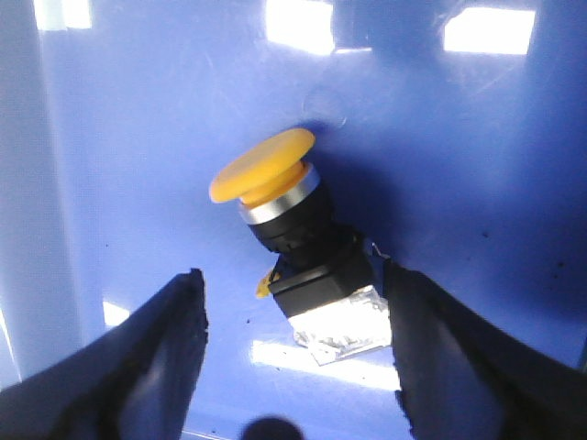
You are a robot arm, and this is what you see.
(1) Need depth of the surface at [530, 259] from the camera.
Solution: 15.8 cm
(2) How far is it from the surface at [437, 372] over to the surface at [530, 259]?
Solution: 8.5 cm
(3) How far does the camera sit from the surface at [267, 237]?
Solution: 14.5 cm
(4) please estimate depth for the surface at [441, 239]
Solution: 16.3 cm
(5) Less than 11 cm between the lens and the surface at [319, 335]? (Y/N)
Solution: N
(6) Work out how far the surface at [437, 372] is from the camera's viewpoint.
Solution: 9.3 cm
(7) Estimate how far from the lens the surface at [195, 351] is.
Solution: 11.0 cm
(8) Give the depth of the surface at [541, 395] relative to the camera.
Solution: 6.6 cm
